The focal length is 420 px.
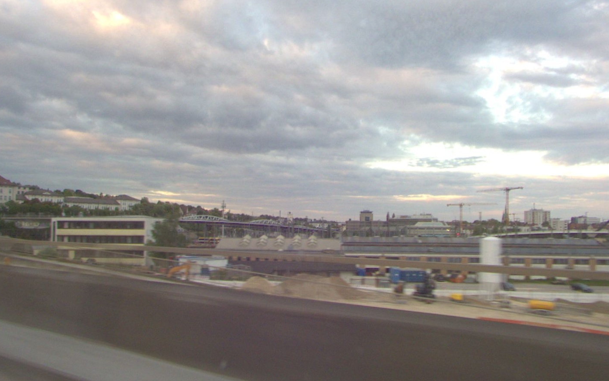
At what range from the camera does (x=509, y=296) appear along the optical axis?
233 feet

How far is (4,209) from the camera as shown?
2906 centimetres

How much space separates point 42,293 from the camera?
4.84 metres

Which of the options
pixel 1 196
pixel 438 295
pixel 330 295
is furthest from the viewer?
pixel 438 295

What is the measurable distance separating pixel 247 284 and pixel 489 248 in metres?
48.6

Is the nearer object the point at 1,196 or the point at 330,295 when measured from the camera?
the point at 1,196

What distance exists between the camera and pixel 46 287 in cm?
486

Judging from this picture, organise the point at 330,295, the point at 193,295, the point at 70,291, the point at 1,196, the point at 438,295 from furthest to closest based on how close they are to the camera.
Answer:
the point at 438,295, the point at 330,295, the point at 1,196, the point at 193,295, the point at 70,291

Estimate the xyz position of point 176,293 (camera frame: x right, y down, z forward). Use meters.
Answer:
(-6.24, 4.83, 20.27)

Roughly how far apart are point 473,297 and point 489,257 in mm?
6131

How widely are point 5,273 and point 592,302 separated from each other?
83580 millimetres

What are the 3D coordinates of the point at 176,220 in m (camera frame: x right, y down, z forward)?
(-24.14, 5.38, 78.81)

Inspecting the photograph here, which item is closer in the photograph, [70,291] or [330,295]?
[70,291]

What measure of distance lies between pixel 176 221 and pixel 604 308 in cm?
6917

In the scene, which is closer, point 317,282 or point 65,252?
point 65,252

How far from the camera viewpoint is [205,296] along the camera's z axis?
19.5 metres

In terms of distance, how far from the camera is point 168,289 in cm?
2056

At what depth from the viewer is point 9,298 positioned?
5181 millimetres

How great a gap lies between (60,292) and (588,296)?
88065mm

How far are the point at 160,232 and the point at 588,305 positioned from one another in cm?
6966

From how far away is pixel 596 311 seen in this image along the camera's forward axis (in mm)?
59523

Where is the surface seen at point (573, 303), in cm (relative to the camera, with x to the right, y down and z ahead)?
(3894, 1581, 6268)

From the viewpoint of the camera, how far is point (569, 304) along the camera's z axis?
6276cm
